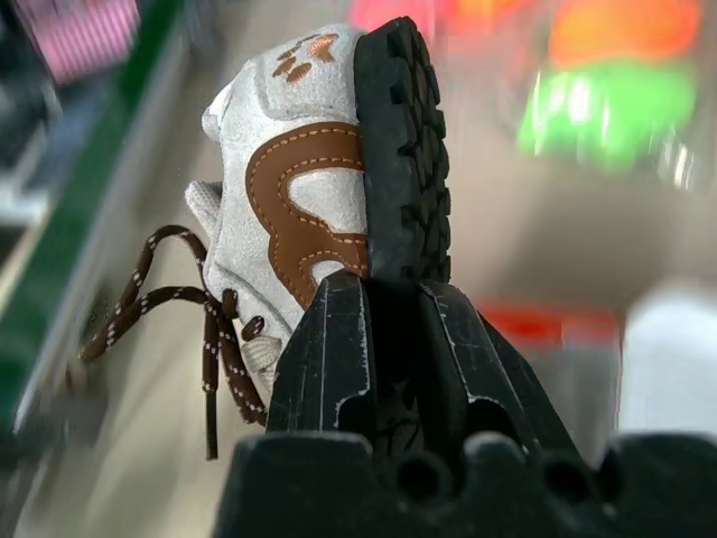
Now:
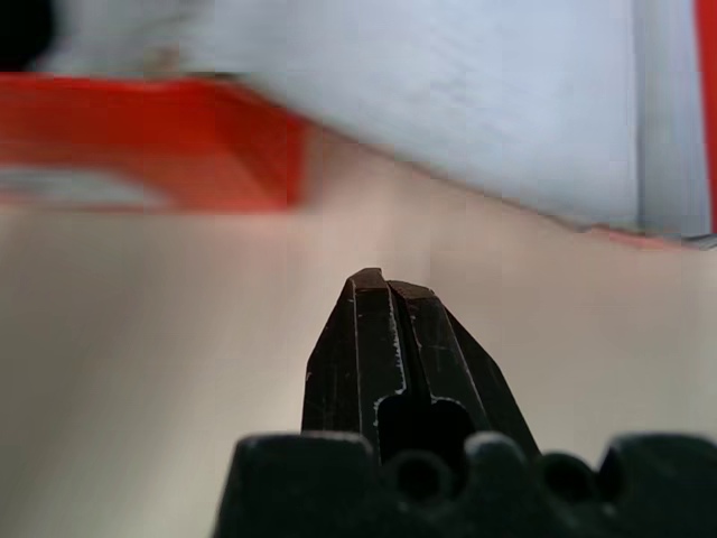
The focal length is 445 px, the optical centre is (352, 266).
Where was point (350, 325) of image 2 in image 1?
on the gripper
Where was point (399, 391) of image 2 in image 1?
on the gripper
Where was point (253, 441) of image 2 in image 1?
on the gripper
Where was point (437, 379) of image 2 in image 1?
on the gripper
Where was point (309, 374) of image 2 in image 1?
on the gripper
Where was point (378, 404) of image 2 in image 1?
on the gripper
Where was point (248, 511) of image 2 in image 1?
on the gripper
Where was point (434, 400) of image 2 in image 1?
on the gripper
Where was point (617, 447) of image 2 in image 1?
on the gripper
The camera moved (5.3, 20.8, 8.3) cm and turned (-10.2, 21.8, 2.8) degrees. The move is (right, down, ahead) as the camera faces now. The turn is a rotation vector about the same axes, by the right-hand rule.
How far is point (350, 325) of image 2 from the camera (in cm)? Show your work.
Match in image 1: it moves with the camera, so can't triangulate
Depth ≈ 7.2 cm
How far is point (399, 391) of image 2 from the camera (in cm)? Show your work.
Match in image 1: it moves with the camera, so can't triangulate
Depth ≈ 6.1 cm
